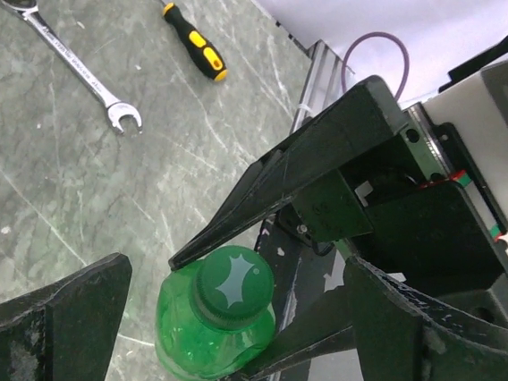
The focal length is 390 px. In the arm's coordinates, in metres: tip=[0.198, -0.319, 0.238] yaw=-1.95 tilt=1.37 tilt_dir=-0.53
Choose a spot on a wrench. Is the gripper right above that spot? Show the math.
Wrench: at (114, 106)
Spot straight below the gripper: (235, 262)
Gap right in the picture ≈ -0.011 m
Gap up in the picture ≈ 0.211 m
Picture right, in the arm's axes = (cos(yaw), sin(yaw)) = (cos(-1.95), sin(-1.95)) = (-0.370, -0.929)
Picture up, in the arm's axes = (-sin(yaw), cos(yaw)) = (0.929, -0.370)
Move = gap right * picture right + gap up * picture up = -0.011 * (-0.370, -0.929) + 0.211 * (0.929, -0.370) = (0.200, -0.068) m
Goal = tip + move = (0.198, -0.319) + (0.200, -0.068) = (0.398, -0.387) m
Distance to move = sqrt(0.200^2 + (-0.068)^2) = 0.211 m
Lined up (within 0.02 m)? 0.211 >= 0.02, so no
